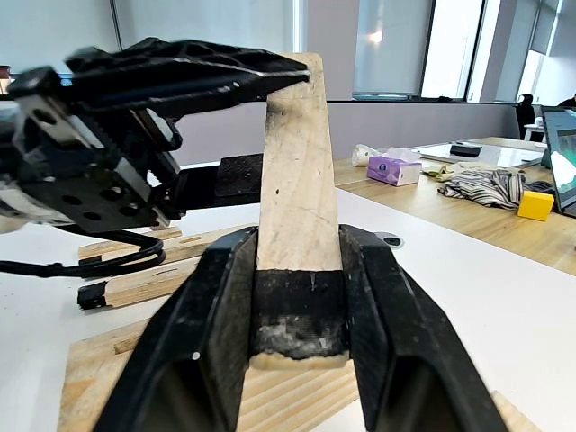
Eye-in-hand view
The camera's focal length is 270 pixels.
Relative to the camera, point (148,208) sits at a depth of 0.143 m.
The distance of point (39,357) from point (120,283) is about 0.096 m.
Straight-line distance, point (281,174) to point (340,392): 0.168 m.
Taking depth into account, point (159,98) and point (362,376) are 0.111 m apart.
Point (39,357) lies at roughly 0.250 m from the camera.
